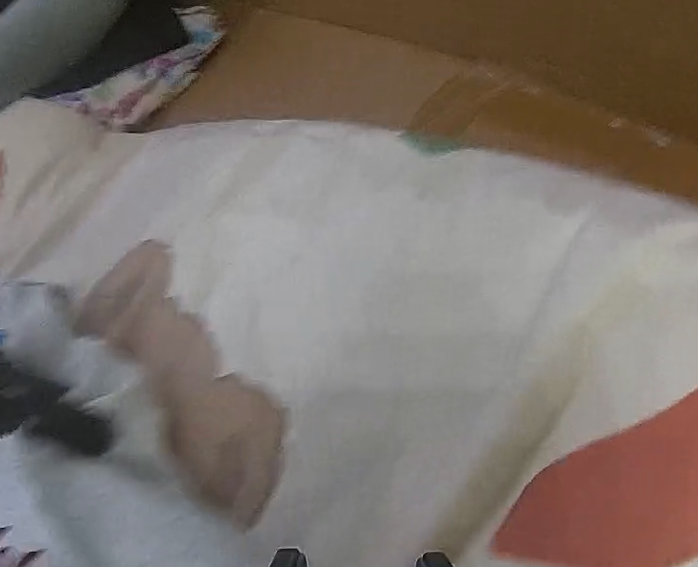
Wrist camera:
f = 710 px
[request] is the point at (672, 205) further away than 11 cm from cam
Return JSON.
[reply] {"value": true}
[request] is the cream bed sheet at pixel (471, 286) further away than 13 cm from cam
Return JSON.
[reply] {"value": true}
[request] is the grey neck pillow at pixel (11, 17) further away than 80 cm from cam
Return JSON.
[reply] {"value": false}
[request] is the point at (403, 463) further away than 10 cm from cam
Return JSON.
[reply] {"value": true}
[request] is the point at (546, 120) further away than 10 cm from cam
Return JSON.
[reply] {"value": true}
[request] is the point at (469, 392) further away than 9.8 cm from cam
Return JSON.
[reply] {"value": true}
